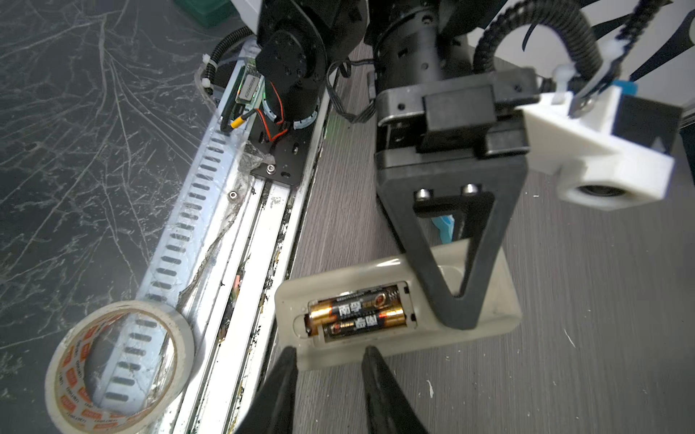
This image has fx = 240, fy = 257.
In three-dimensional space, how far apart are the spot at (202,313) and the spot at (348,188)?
Around 0.203 m
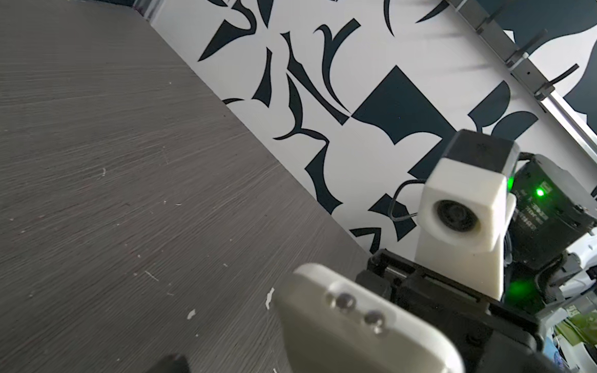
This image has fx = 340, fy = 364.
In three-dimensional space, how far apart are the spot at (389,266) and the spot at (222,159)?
Around 0.454 m
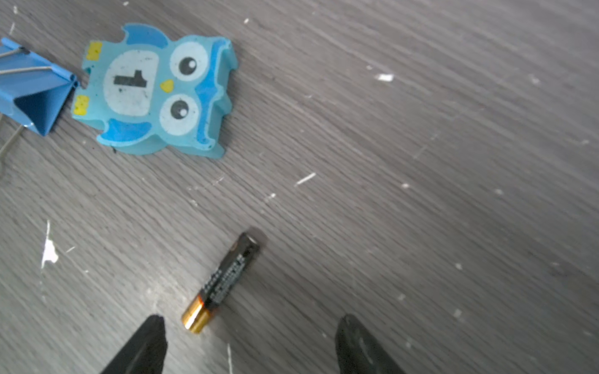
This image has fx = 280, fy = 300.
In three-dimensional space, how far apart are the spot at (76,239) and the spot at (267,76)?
Around 0.119 m
